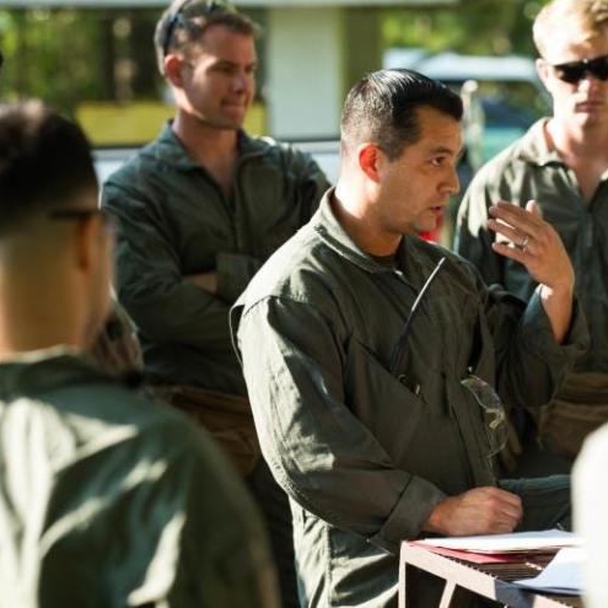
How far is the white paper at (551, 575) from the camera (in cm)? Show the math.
Edges: (514, 583), (583, 583)
Actual size ≈ 15.3 cm
Size in pixels = 583 − 514 = 69 px
Focal length ≈ 3290 px
Depth = focal length × actual size / size in pixels = 3290 × 15.3 / 69 = 729.5 cm
